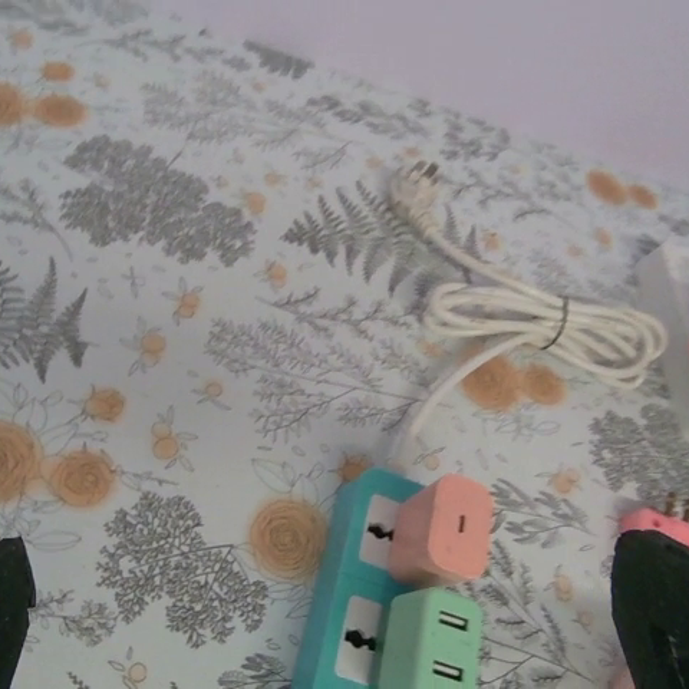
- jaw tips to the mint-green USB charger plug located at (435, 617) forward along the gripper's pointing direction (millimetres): 101
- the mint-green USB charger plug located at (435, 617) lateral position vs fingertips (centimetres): right by 4.7
